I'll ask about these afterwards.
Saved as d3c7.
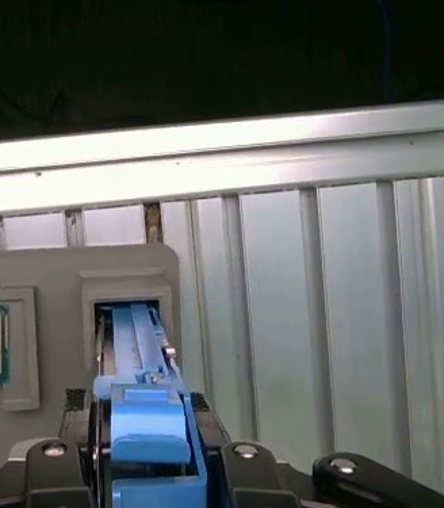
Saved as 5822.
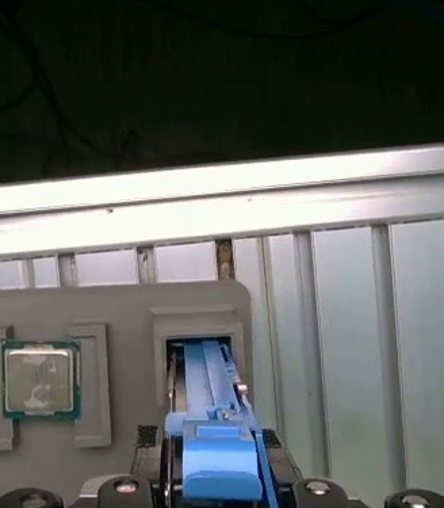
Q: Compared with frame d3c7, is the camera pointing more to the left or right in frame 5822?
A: Left.
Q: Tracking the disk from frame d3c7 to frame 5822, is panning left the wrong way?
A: Yes.
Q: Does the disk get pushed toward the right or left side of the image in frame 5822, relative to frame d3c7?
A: Right.
